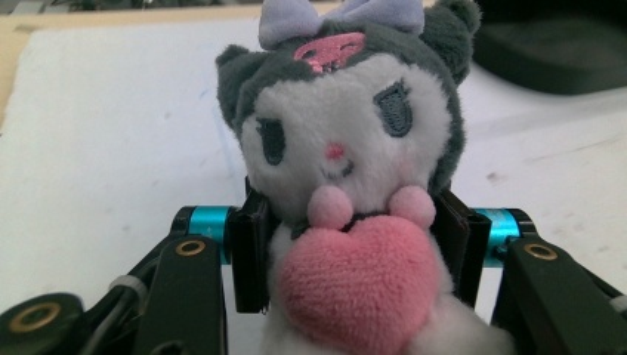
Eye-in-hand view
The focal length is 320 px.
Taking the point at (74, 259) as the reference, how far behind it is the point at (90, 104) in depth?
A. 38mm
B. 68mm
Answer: B
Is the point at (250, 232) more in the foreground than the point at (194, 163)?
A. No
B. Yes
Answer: B
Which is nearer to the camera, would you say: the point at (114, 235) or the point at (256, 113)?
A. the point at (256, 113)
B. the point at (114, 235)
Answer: A
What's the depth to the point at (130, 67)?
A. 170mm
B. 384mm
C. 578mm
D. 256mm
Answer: D
